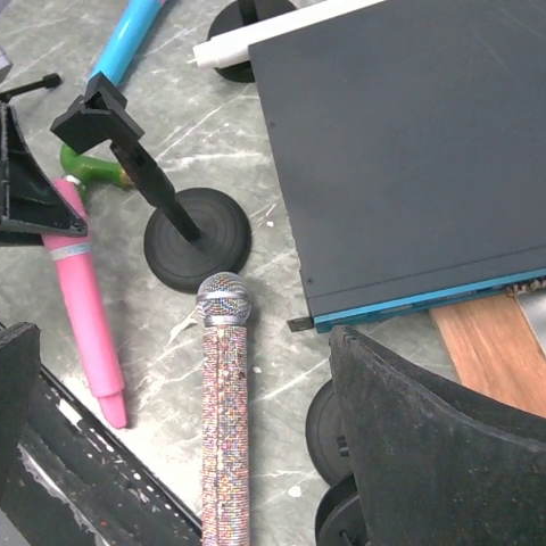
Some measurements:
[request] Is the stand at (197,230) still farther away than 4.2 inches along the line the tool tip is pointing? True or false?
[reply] true
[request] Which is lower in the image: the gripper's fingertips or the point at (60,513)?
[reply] the point at (60,513)
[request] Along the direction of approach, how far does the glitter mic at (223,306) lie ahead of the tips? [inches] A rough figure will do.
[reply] 7
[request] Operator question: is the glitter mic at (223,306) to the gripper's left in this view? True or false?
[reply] false
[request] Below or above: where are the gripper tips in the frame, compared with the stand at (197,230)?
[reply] below
